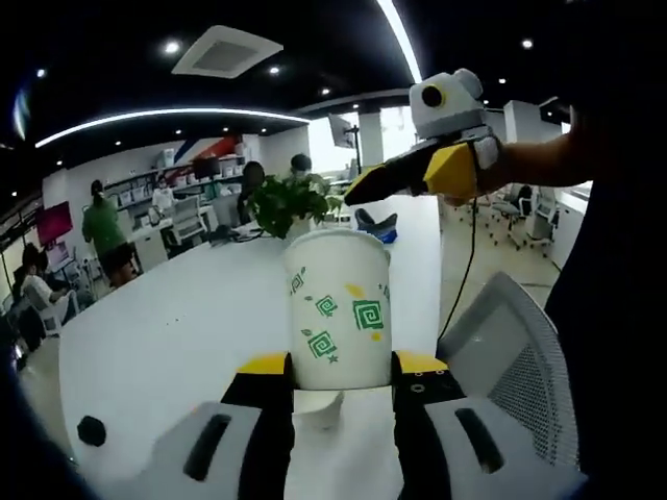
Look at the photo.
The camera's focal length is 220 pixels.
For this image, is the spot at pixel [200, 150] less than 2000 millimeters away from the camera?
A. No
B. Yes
A

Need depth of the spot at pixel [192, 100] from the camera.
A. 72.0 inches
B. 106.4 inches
B

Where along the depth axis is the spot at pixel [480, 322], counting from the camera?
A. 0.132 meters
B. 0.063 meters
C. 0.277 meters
C

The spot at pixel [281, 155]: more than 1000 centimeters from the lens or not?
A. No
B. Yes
A

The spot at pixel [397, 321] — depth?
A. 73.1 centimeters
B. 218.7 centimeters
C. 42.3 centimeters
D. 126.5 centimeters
C

